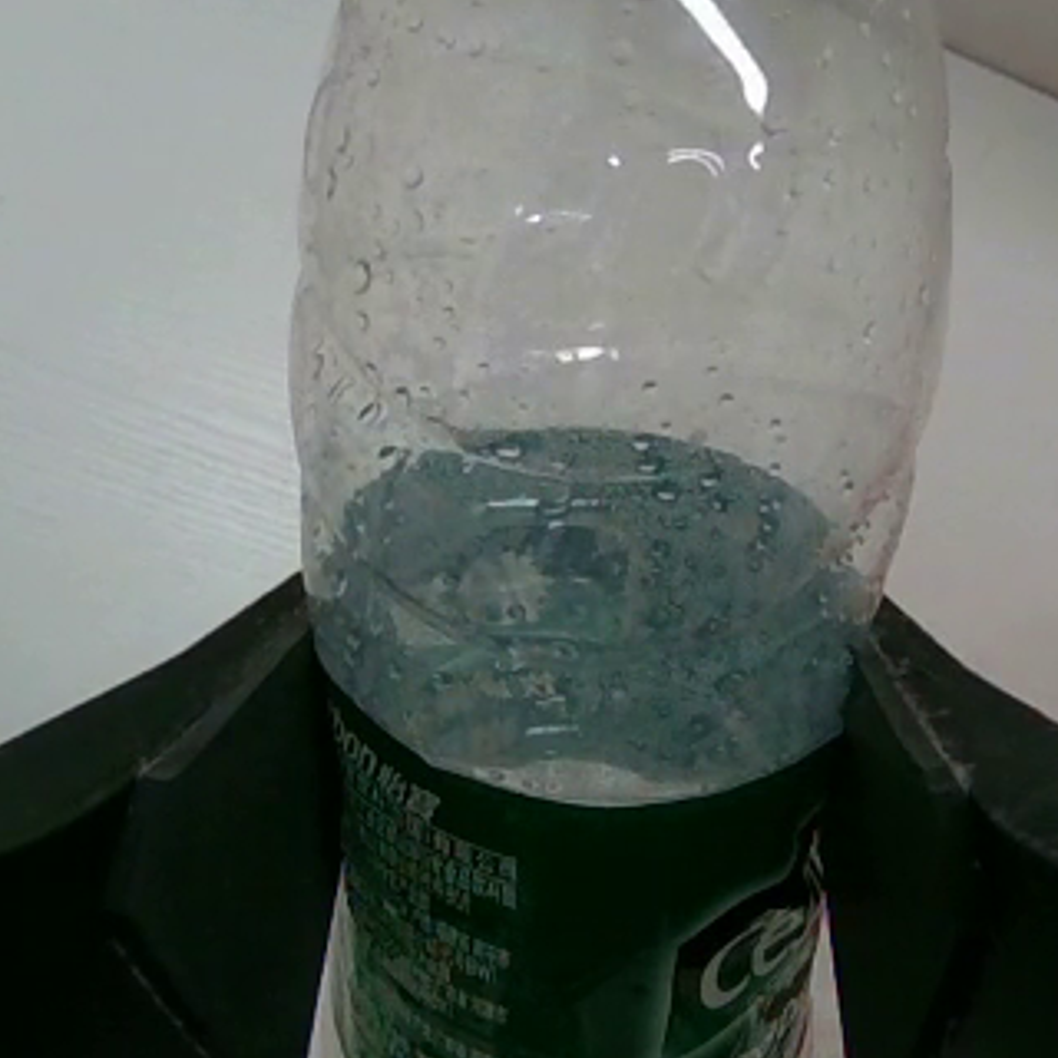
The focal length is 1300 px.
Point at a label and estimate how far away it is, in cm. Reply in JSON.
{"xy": [573, 1013], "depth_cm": 11.7}
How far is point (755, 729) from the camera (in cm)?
11.6
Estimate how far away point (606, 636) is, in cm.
11.7
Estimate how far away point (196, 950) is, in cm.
9.3
